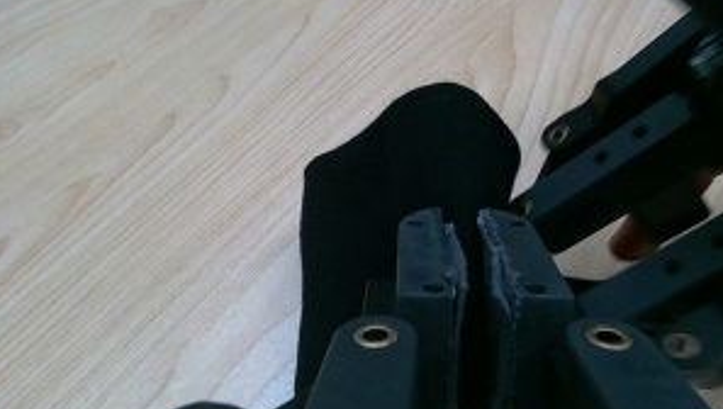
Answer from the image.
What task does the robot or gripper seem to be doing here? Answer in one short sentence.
It seems to be handling a piece of black fabric on a wooden surface.

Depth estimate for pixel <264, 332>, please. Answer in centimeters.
Around 17.4 cm

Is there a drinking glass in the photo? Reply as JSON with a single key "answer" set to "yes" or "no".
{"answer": "no"}

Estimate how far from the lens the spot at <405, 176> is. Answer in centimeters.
Around 10.1 cm

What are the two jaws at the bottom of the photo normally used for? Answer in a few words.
gripping and holding objects

